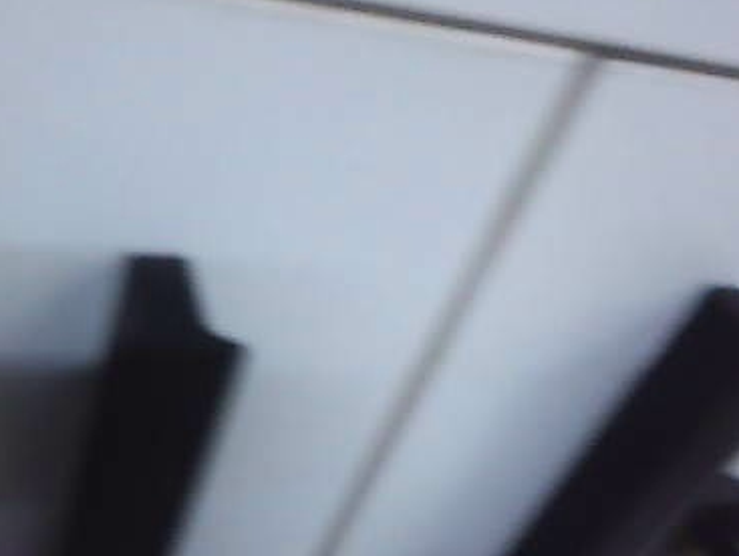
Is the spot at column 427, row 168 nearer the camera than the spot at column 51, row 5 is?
no
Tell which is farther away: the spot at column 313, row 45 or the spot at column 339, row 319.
the spot at column 339, row 319
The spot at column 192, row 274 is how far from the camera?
100 mm
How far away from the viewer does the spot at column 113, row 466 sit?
104 mm
